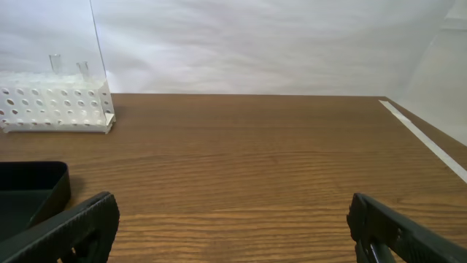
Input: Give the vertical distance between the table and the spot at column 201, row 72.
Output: Measured up from the table, the spot at column 201, row 72 is at 5.7 centimetres.
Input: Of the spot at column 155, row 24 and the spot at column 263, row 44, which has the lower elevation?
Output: Of the spot at column 155, row 24 and the spot at column 263, row 44, the spot at column 263, row 44 is lower.
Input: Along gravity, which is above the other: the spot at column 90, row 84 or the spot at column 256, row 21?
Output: Of the spot at column 90, row 84 and the spot at column 256, row 21, the spot at column 256, row 21 is higher.
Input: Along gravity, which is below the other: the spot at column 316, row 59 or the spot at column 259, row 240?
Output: Of the spot at column 316, row 59 and the spot at column 259, row 240, the spot at column 259, row 240 is lower.
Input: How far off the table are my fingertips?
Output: The tool tip's height over the table is 17.3 centimetres.
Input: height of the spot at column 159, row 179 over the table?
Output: The spot at column 159, row 179 is 0.0 centimetres above the table.
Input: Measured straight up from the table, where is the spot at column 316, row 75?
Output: Measured up from the table, the spot at column 316, row 75 is at 5.7 centimetres.
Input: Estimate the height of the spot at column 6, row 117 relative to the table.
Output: The spot at column 6, row 117 is 3.0 centimetres above the table.
